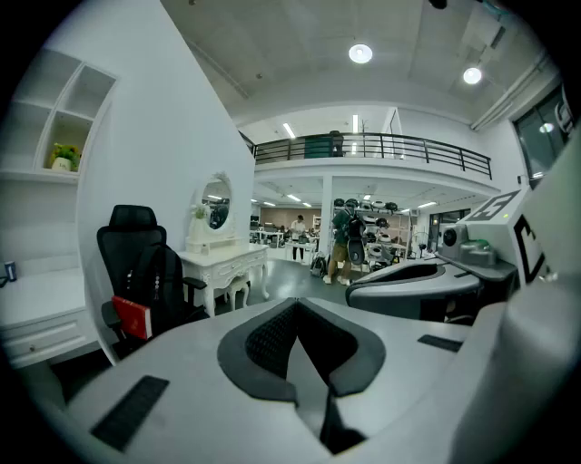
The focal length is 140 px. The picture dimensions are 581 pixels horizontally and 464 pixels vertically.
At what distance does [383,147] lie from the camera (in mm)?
2919

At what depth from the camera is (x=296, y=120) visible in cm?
380.7

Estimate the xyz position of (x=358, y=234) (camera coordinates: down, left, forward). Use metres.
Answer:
(0.047, -1.058, 2.088)

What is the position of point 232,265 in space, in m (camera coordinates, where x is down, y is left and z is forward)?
(0.304, 0.521, 1.125)

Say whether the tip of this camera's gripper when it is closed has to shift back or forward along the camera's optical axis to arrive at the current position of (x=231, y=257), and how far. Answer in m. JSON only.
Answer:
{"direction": "forward", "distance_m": 0.987}

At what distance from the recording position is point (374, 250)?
3078 millimetres

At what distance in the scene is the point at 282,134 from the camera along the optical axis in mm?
4511

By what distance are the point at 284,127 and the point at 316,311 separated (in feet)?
17.930

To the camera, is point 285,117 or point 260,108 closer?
point 260,108

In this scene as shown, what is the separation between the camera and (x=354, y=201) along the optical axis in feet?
10.534

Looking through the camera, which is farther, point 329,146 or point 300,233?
point 300,233

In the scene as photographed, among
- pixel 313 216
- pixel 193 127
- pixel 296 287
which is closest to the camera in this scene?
pixel 193 127

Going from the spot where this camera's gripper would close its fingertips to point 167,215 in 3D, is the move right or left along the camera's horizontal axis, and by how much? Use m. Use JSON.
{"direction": "left", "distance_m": 1.076}

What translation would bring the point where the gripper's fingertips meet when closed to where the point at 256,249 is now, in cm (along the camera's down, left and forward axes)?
(15.4, 41.4, 139.8)

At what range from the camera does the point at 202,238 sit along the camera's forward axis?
113.7 cm

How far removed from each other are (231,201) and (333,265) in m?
1.960

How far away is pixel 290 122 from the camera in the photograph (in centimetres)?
396.0

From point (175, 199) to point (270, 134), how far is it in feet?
15.769

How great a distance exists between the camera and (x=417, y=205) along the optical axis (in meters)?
3.652

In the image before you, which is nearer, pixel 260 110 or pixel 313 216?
pixel 260 110

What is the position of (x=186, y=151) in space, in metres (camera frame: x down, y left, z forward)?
(-0.742, 0.984, 0.980)

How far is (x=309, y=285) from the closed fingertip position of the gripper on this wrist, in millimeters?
2467

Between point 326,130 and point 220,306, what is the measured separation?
17.844ft

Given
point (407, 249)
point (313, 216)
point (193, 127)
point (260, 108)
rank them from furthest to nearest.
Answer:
point (313, 216)
point (260, 108)
point (407, 249)
point (193, 127)

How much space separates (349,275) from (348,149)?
11.075 feet

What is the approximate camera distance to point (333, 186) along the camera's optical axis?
3.878 meters

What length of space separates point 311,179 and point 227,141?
9.568 feet
